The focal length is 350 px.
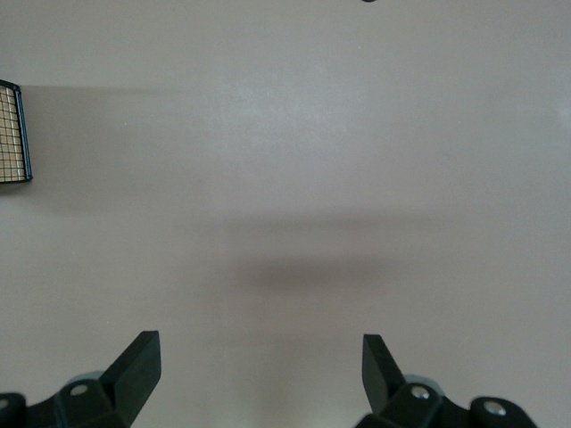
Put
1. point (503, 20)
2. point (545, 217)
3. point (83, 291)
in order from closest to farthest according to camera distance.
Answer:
point (503, 20) → point (545, 217) → point (83, 291)

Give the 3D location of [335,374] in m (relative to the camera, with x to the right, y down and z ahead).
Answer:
(0.086, 0.291, 0.626)

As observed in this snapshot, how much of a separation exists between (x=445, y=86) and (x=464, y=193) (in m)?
0.176

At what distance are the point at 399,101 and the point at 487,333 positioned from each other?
1.422 feet

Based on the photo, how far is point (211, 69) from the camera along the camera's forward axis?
551mm

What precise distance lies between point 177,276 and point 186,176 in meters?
0.176

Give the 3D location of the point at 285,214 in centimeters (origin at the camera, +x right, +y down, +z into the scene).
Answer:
(-0.5, -0.2, 58.4)

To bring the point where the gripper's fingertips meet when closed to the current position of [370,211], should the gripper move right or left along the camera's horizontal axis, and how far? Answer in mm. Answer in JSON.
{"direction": "right", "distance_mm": 150}

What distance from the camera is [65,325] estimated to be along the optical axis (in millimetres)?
624

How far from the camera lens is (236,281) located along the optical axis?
0.603m

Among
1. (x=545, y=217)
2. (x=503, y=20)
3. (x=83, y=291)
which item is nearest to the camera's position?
(x=503, y=20)

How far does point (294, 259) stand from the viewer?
0.595 meters

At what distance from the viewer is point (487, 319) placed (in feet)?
1.979

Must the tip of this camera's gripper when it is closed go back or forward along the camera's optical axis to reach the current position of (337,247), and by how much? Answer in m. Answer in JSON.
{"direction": "forward", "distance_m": 0.426}

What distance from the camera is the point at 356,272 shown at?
1.954 ft

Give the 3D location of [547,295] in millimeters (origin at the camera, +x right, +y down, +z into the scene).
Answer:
(451, 140, 594)

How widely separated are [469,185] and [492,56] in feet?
0.666

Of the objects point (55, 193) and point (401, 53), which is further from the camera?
point (55, 193)

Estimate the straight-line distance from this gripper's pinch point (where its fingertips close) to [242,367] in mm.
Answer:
518

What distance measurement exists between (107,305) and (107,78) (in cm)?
39.1

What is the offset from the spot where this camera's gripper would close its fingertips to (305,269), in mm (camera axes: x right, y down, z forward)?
(41, 34, 433)

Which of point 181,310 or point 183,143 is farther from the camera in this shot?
point 181,310

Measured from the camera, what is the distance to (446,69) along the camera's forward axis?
0.542 meters

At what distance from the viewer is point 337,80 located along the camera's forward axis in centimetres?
54.9

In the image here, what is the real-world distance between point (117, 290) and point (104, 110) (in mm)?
311

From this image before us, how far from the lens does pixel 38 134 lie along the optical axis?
1.880 feet
